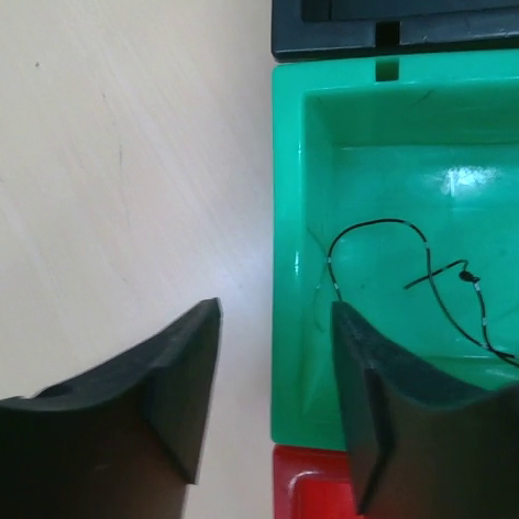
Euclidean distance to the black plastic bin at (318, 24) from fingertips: 3.5 inches
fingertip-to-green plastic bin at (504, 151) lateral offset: 3.9 inches right
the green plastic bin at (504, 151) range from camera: 7.4 inches
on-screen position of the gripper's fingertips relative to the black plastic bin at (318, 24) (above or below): below
